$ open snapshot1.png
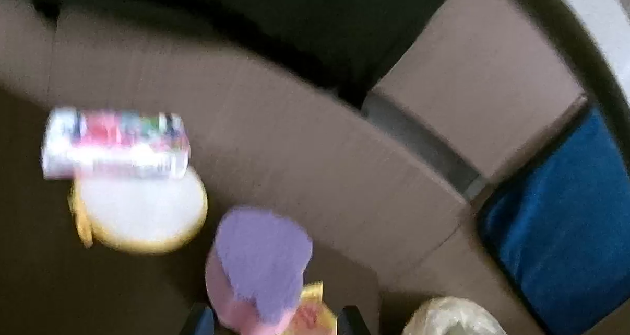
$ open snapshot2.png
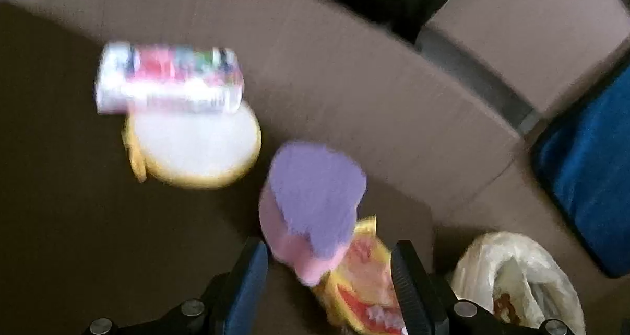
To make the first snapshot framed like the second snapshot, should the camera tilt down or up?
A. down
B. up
A
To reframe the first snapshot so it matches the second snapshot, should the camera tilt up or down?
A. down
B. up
A
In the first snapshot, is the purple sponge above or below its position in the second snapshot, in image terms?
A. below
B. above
A
